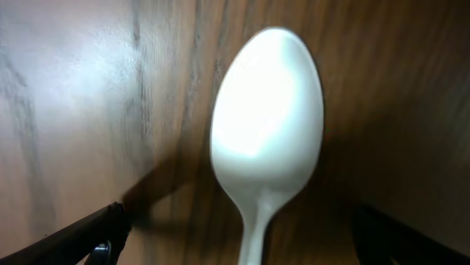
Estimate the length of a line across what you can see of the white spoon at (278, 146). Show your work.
Actual size ≈ 4.1 cm
Edge pixels: (210, 146), (321, 146)
Size in the image = 321 - 210 = 111 px
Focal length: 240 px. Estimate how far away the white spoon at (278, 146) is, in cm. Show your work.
Distance from the camera = focal length × actual size / size in the image = 240 × 4.1 / 111 = 8.9 cm
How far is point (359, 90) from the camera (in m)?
0.08
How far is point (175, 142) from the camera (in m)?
0.09
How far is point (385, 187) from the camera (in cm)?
9.5
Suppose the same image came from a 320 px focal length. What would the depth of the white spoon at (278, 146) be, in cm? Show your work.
Distance from the camera = focal length × actual size / size in the image = 320 × 4.1 / 111 = 11.8 cm
